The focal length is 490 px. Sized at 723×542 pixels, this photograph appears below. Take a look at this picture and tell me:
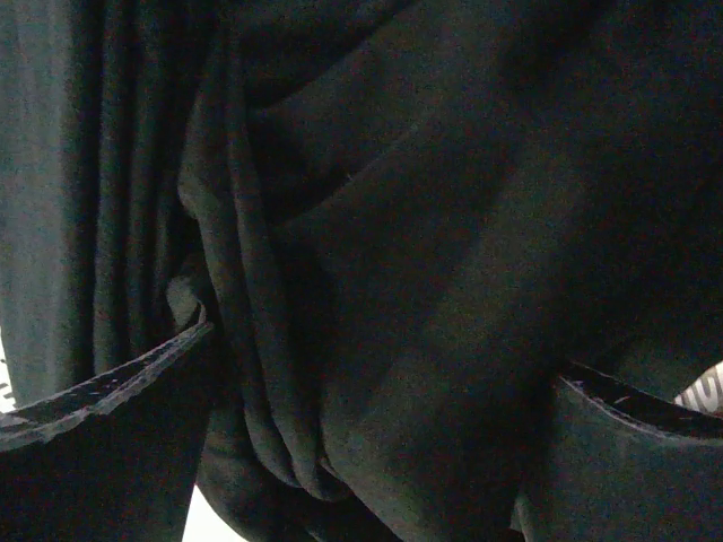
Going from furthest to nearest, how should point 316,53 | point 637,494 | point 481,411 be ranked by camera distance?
point 316,53 → point 481,411 → point 637,494

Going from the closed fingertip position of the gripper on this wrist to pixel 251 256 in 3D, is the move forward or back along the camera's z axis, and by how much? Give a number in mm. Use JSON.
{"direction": "back", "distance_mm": 22}

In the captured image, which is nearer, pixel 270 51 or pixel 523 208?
pixel 523 208

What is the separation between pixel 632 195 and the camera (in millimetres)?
113

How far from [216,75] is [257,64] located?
0.51 inches

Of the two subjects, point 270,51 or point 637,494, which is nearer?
point 637,494

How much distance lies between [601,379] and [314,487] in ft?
0.261

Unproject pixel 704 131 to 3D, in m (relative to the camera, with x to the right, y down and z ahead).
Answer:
(0.080, -0.033, 0.115)

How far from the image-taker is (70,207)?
0.463ft

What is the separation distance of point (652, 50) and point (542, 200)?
1.76 inches

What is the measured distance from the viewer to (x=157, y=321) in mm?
151

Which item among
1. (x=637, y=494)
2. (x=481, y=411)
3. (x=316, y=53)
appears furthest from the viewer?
(x=316, y=53)

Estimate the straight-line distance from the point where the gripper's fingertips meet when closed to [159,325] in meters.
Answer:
0.060

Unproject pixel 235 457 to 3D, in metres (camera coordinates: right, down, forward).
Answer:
(-0.037, 0.054, 0.140)

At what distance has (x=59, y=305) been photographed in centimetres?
14.8

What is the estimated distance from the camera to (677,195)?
11.7 cm

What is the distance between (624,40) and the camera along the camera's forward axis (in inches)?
4.57

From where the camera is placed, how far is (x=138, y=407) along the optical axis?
0.091 metres

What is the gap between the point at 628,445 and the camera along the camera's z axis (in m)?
0.070

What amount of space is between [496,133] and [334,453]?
90 millimetres

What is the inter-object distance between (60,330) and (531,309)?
0.138 metres

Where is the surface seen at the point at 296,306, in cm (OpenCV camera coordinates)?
(-1.8, 1.0, 13.4)

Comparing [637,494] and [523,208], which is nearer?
[637,494]

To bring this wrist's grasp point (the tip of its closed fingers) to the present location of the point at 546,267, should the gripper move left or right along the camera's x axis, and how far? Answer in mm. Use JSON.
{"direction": "right", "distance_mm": 46}

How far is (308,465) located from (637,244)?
10.0cm

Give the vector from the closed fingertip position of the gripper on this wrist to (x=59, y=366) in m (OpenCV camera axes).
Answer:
(-0.092, 0.012, 0.001)

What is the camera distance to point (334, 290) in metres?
0.131
